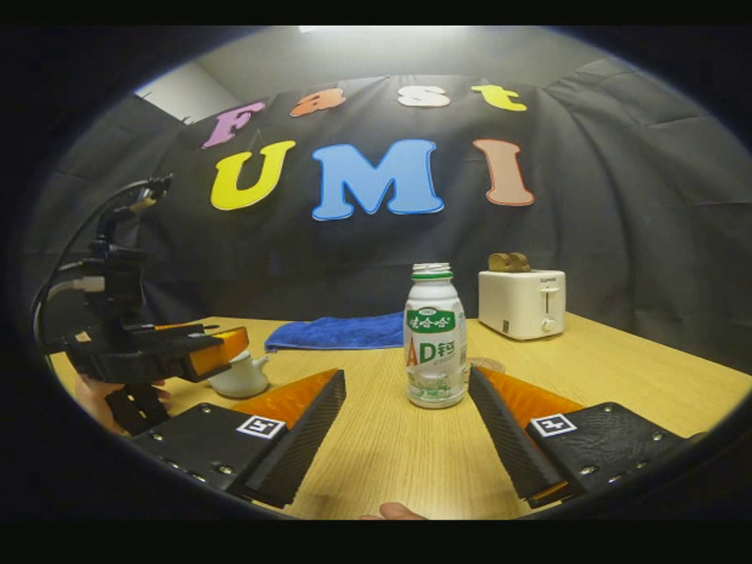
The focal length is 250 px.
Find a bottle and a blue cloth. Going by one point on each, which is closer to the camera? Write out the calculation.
Bottle: at (434, 316), depth ≈ 21.7 cm
Blue cloth: at (330, 332), depth ≈ 49.1 cm
Compare the depths: 21.7 < 49.1
Answer: bottle
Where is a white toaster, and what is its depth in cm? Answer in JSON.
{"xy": [521, 304], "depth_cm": 41.3}
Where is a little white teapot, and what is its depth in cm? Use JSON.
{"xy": [241, 383], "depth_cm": 23.4}
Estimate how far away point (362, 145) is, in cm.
58.2
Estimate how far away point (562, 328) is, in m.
0.41
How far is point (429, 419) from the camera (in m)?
0.21
